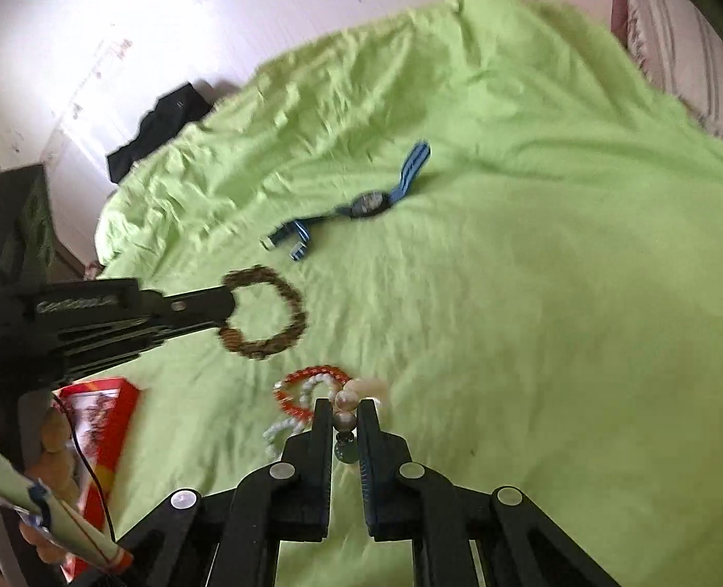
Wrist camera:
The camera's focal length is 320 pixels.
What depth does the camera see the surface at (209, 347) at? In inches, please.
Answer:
11.5 in.
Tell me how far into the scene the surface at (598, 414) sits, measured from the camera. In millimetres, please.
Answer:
121 mm.
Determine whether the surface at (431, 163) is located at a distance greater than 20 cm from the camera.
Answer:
Yep.
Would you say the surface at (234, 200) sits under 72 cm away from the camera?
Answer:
Yep.
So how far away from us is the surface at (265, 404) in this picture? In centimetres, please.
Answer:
22.2 cm.
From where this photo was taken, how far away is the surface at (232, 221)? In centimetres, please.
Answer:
43.6 cm.
